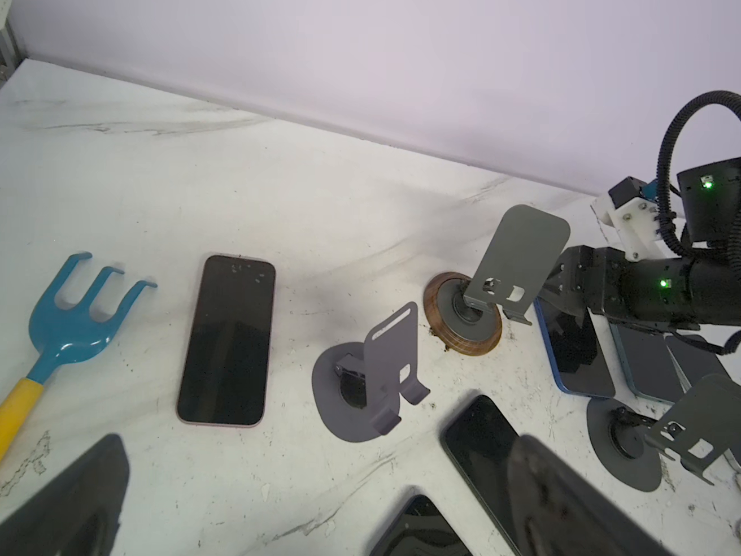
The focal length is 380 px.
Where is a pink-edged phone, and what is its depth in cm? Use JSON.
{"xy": [229, 337], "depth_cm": 34.4}
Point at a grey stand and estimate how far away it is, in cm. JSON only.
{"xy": [519, 253], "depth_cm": 35.6}
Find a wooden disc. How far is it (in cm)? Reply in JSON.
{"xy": [467, 350], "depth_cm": 40.3}
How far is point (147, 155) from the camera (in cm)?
44.1
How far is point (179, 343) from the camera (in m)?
0.339
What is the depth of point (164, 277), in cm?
36.8
